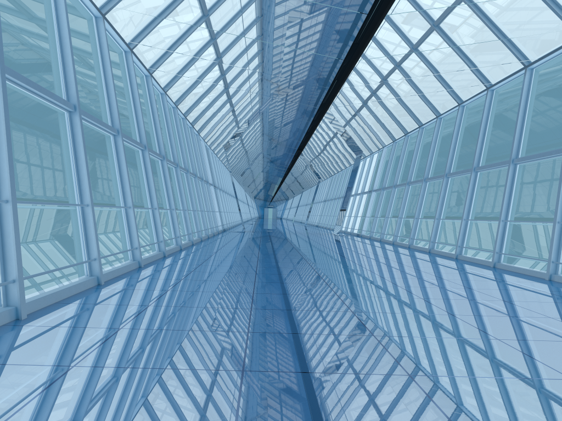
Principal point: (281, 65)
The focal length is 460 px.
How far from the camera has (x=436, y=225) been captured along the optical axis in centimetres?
1380

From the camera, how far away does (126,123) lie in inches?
1038

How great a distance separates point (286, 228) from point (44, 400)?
32.2m

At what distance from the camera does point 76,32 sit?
3608cm

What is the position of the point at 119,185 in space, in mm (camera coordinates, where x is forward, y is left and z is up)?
(50242, 17476, -12956)

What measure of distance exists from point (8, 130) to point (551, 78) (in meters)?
43.4

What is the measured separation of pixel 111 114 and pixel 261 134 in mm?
10150

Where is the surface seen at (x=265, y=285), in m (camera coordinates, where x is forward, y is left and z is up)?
(6.14, 0.21, -2.91)

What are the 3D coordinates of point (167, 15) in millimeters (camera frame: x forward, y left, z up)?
(8183, 1996, 886)

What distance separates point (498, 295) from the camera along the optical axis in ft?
19.8

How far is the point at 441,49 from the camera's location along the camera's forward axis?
8.44m

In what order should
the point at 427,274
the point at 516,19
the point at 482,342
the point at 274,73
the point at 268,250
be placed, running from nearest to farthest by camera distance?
the point at 482,342 → the point at 516,19 → the point at 427,274 → the point at 274,73 → the point at 268,250

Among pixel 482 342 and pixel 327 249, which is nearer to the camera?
pixel 482 342

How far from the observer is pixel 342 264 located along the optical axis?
9.24 meters

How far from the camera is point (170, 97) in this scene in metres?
15.3

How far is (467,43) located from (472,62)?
166 centimetres

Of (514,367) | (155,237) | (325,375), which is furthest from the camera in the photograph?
(155,237)

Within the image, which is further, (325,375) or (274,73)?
(274,73)

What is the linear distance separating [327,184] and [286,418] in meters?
42.0

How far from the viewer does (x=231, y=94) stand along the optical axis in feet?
42.0

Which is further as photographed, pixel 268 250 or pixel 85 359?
pixel 268 250

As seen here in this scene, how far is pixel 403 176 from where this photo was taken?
112 ft

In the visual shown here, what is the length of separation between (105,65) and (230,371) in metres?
6.91
